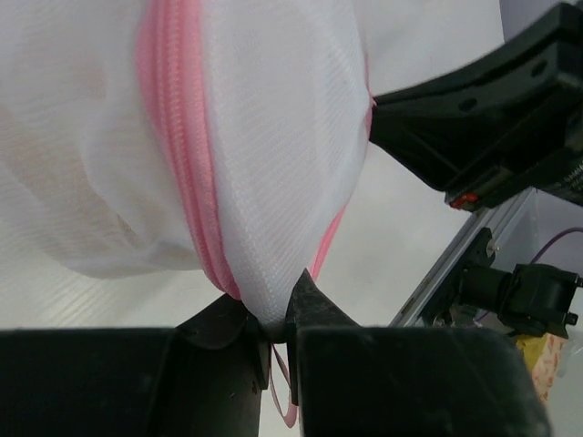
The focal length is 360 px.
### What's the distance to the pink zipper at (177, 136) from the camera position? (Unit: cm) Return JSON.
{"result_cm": 9.0}

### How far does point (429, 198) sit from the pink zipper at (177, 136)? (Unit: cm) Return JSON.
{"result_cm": 42.5}

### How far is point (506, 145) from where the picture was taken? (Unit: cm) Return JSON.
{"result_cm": 18.4}

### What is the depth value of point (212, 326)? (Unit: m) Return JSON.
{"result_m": 0.077}

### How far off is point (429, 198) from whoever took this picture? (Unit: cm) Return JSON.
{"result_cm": 46.2}

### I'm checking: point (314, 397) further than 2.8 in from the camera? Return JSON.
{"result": false}

